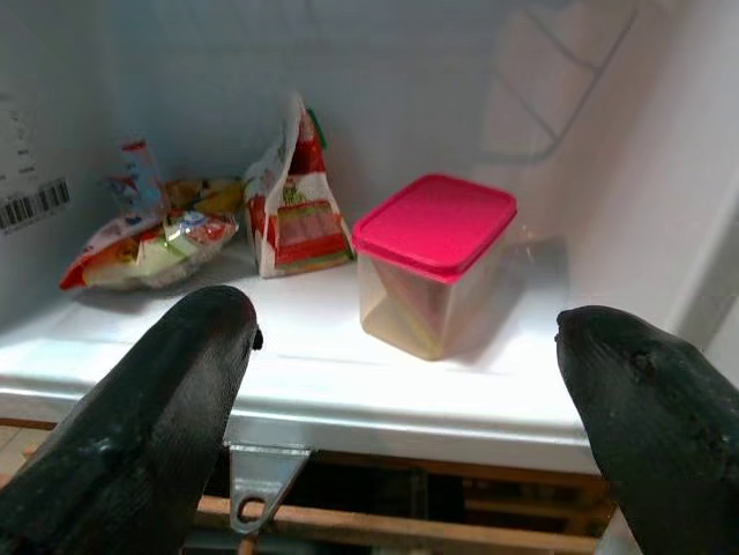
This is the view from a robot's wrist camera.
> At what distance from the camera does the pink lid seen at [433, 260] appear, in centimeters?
Roughly 21.3 cm.
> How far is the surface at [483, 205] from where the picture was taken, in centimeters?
25.3 cm, roughly.
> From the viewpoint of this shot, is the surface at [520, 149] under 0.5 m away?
Yes
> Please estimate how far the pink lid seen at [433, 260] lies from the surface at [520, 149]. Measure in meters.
Just about 0.172 m.
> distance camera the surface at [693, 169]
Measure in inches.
Approximately 7.2 in.
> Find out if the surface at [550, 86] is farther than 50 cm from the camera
No
